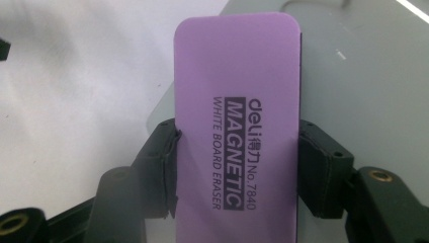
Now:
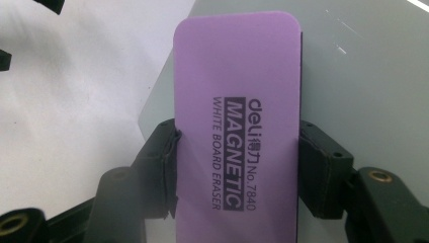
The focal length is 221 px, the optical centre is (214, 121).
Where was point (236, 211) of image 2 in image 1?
moved
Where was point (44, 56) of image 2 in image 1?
[44, 41]
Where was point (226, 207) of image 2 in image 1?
moved
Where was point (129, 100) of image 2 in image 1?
[136, 98]
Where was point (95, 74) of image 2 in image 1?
[101, 65]
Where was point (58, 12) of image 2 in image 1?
out of view
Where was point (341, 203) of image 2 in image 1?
on the gripper
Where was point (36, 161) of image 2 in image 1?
[30, 163]
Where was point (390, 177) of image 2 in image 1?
on the gripper
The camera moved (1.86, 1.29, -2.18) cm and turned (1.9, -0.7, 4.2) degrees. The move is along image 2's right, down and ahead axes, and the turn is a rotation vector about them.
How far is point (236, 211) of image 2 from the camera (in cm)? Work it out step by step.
Same point in image 1: it moved, so can't triangulate
Estimated depth ≈ 8.7 cm
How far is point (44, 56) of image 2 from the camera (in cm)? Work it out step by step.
Same point in image 1: (44, 41)
Lens distortion: small
Corrected for the turn = (44, 41) rotated by (-1.9, 0.7, -4.2) degrees = (45, 62)
Shift in y = 62 - 56 = 6 px, too small to triangulate
Estimated depth ≈ 25.3 cm
